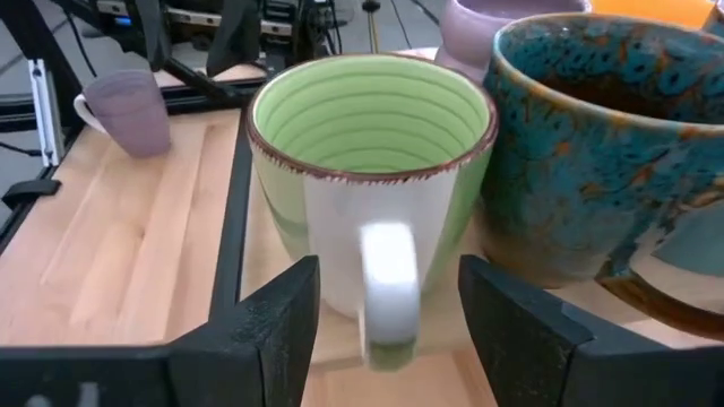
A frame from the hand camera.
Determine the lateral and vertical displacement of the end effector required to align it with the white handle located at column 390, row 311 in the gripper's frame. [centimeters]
left: 0.2 cm, down: 0.8 cm
